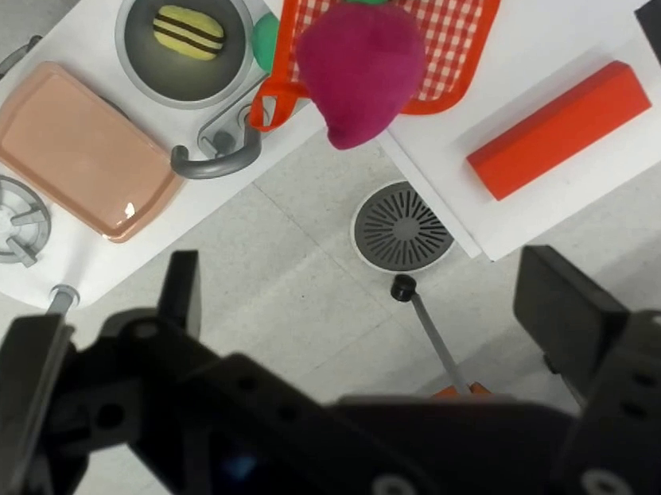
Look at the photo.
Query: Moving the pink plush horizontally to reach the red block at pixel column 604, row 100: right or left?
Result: right
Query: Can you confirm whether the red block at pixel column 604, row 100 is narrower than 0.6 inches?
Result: no
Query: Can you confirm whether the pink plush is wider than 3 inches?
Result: no
